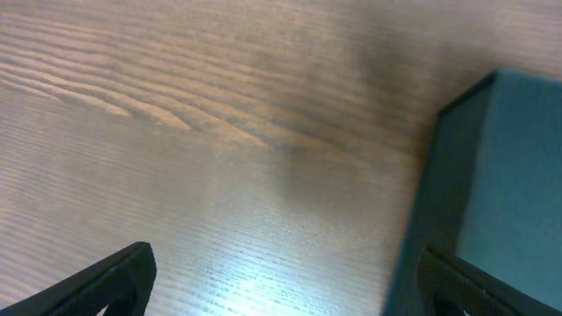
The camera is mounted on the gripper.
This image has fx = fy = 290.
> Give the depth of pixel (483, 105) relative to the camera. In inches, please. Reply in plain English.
From where the picture was taken, pixel (483, 105) is about 6.7 inches away.
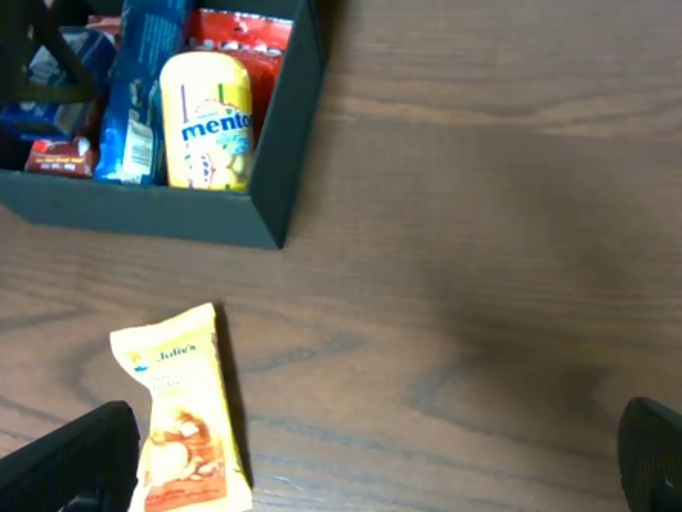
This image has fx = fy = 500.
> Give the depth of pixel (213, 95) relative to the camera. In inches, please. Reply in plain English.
From where the picture was taken, pixel (213, 95) is about 12.2 inches away.
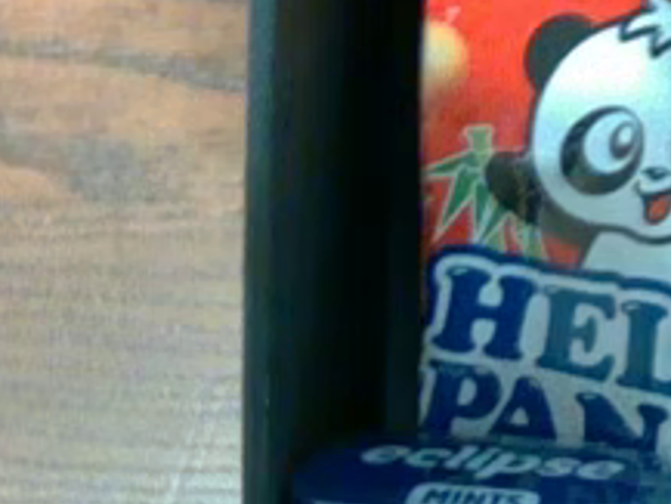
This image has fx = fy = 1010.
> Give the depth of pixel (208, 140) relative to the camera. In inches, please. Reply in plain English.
From where the picture was taken, pixel (208, 140) is about 7.2 inches away.
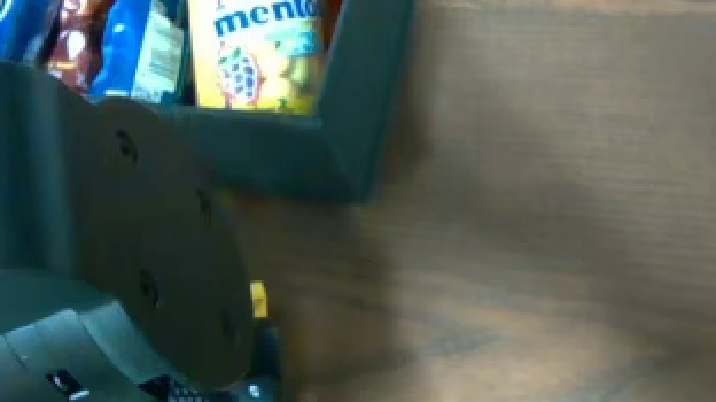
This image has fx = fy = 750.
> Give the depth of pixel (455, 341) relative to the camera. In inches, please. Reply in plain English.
From where the picture was taken, pixel (455, 341) is about 12.9 inches away.
